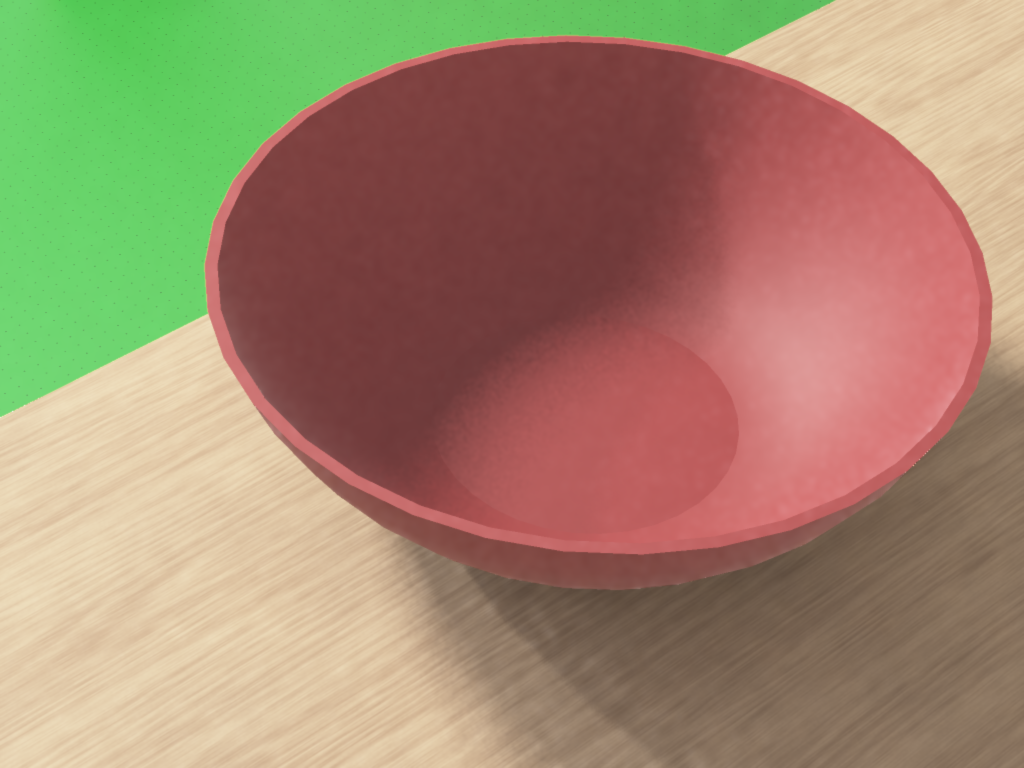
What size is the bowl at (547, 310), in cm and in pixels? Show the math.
Physical size ≈ 17.9 cm
Edge pixels: (206, 296), (990, 329)
Apparent size = sqrt((990 - 206)^2 + (329 - 296)^2) = 785 px
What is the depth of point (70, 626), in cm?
46.7
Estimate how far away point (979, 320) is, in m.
0.47
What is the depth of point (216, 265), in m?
0.47
